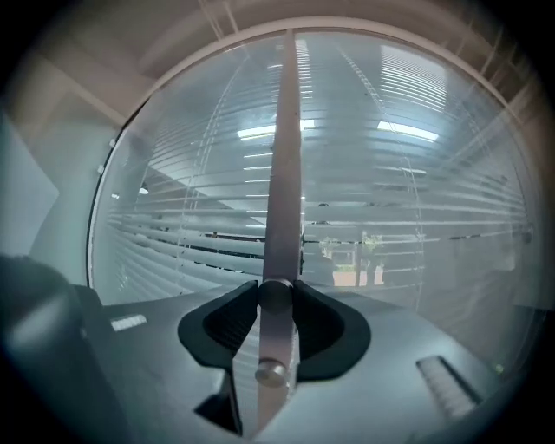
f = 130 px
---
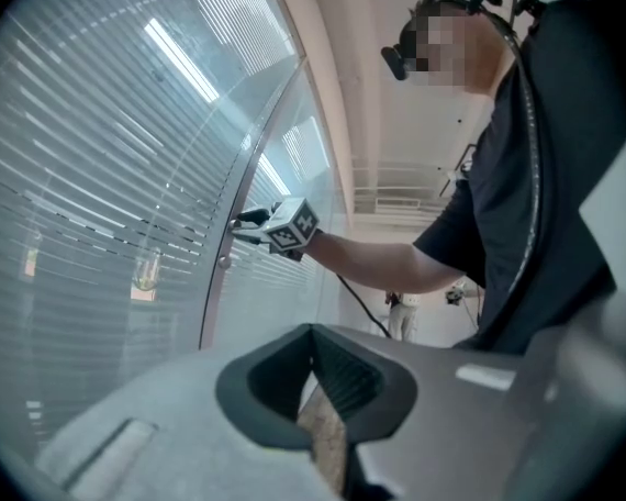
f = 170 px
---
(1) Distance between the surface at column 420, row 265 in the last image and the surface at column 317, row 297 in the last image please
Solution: 104.1 cm
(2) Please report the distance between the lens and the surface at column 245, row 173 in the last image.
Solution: 44.2 cm
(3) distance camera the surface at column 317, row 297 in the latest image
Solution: 128.2 cm
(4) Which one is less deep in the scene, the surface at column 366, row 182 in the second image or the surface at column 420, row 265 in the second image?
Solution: the surface at column 420, row 265 in the second image
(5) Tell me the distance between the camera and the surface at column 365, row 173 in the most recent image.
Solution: 294.2 cm
